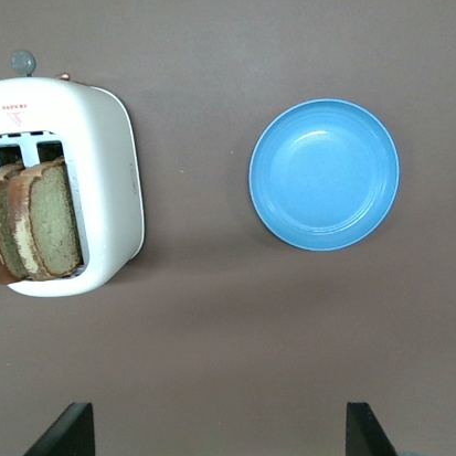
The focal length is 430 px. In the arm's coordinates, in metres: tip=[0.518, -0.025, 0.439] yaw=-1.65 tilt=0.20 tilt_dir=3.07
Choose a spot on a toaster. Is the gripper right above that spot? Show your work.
Toaster: pixel (32, 120)
Spot straight below the gripper: (240, 202)
Error right in the image ≈ -0.195 m
Error up in the image ≈ 0.112 m
Image right, in the arm's axes = (cos(yaw), sin(yaw)) = (cos(-1.65), sin(-1.65)) = (-0.079, -0.997)
Image up, in the arm's axes = (-sin(yaw), cos(yaw)) = (0.997, -0.079)
Move = error right × image right + error up × image up = -0.195 × (-0.079, -0.997) + 0.112 × (0.997, -0.079) = (0.127, 0.186) m
Goal = tip + move = (0.518, -0.025) + (0.127, 0.186) = (0.645, 0.161) m
Distance to move = √(0.127² + 0.186²) = 0.225 m
Lined up (within 0.02 m)? 0.225 ≥ 0.02, so no
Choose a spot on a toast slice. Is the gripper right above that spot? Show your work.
Toast slice: pixel (42, 218)
Spot straight below the gripper: (240, 202)
Error right in the image ≈ -0.178 m
Error up in the image ≈ 0.026 m (measured parallel to the ground, though from here the point appears below the landing spot)
Image right, in the arm's axes = (cos(yaw), sin(yaw)) = (cos(-1.65), sin(-1.65)) = (-0.079, -0.997)
Image up, in the arm's axes = (-sin(yaw), cos(yaw)) = (0.997, -0.079)
Move = error right × image right + error up × image up = -0.178 × (-0.079, -0.997) + 0.026 × (0.997, -0.079) = (0.040, 0.175) m
Goal = tip + move = (0.518, -0.025) + (0.040, 0.175) = (0.558, 0.150) m
Distance to move = √(0.040² + 0.175²) = 0.180 m
Lined up (within 0.02 m)? 0.180 ≥ 0.02, so no
